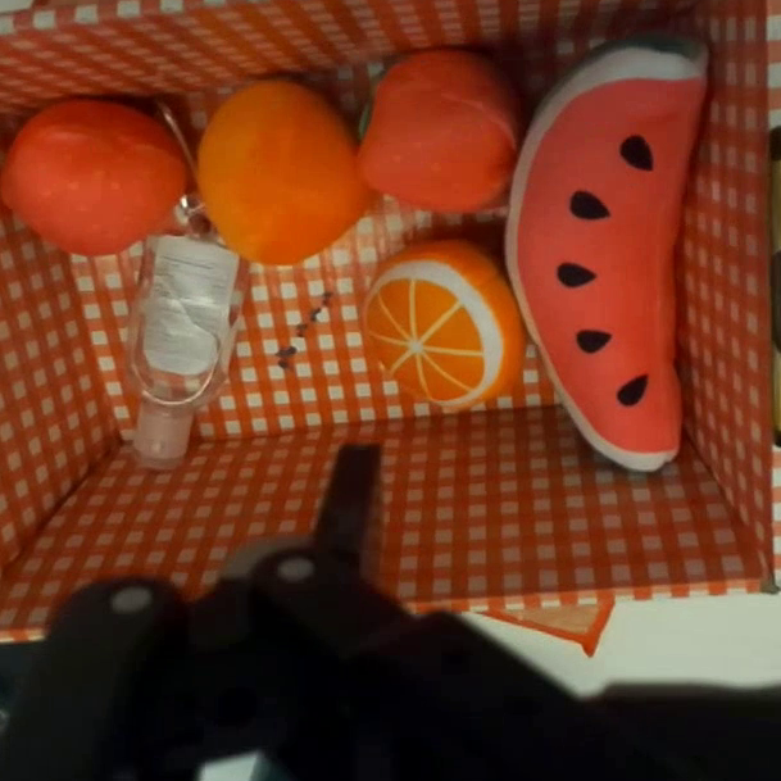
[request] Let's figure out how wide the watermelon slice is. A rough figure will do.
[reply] About 0.05 m.
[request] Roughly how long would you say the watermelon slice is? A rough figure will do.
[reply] About 0.12 m.
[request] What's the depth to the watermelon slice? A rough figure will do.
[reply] About 0.26 m.
